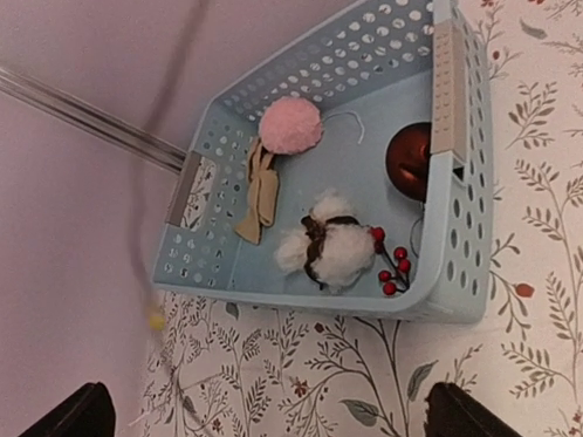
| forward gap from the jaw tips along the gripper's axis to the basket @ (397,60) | 250 mm |
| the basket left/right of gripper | Right |
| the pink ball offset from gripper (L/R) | Right: 19 mm |
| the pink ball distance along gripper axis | 291 mm |
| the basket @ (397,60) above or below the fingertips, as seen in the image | Above |
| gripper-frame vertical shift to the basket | Up: 68 mm |
